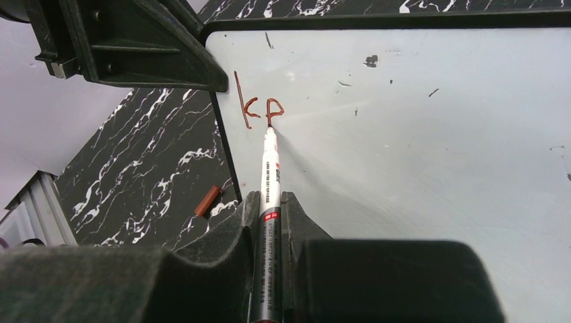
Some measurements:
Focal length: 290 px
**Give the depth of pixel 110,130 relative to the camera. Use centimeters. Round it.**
53cm.

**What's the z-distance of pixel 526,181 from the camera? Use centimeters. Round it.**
13cm.

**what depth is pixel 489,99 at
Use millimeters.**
123mm.

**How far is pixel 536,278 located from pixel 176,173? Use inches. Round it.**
16in.

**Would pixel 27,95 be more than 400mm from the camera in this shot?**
Yes.

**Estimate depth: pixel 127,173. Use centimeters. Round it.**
46cm.

